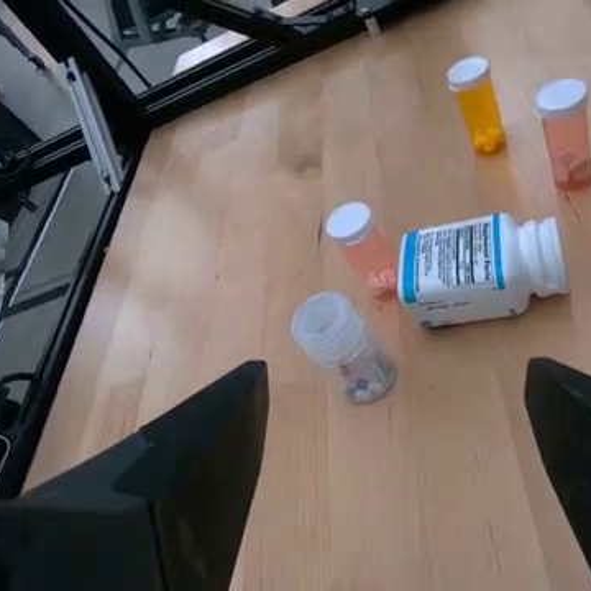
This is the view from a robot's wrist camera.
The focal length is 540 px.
With the camera turned upside down around its lens axis, which side of the pink bottle @ (368, 251) would the white bottle @ (478, 261) be on, left or right?
left
Which half of a mirrored copy of this photo contains the white bottle @ (478, 261), right or left?
left
From the camera's view, which side of the gripper is the small orange bottle @ (470, 84) not on, right or left?
left
In a top-to-bottom list of what's in the photo, would the small orange bottle @ (470, 84) be placed ahead of the pink bottle @ (368, 251)?
yes
In a 180-degree rotated copy of this photo, is the gripper to the right of the small orange bottle @ (470, 84)?
yes
After rotating the image 180 degrees, would the small orange bottle @ (470, 84) be shown lower than the pink bottle @ (368, 251)?
yes
